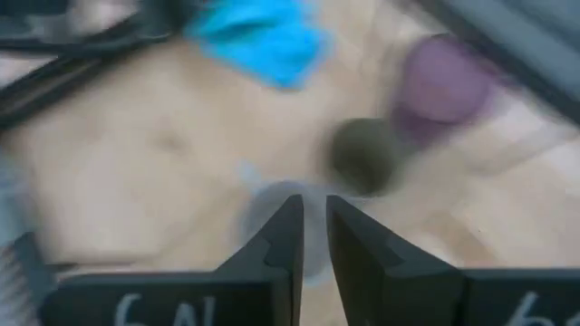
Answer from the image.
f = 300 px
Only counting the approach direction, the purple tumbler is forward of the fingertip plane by 162 millimeters.
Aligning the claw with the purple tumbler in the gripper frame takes 121 millimeters to the right and 34 millimeters up.
